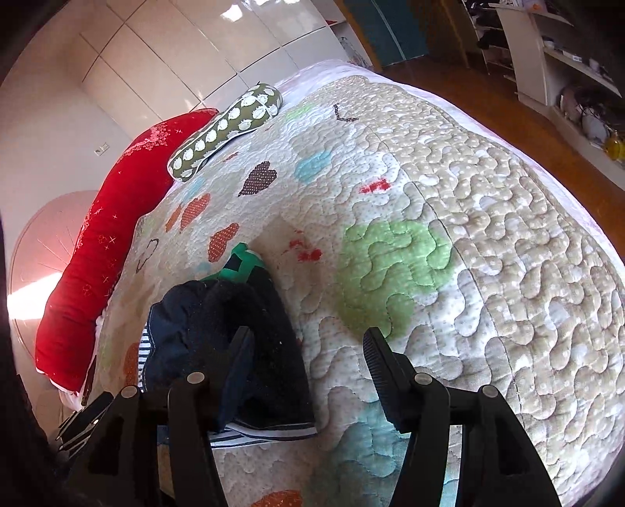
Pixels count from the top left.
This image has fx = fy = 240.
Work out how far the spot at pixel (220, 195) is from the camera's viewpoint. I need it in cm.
42.3
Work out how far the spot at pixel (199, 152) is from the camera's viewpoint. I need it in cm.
62.4
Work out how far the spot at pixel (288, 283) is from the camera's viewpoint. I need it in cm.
20.4
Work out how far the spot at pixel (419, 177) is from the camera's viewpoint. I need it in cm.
18.8
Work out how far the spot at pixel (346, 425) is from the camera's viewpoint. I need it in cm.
12.0
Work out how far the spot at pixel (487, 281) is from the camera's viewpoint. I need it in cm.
11.9
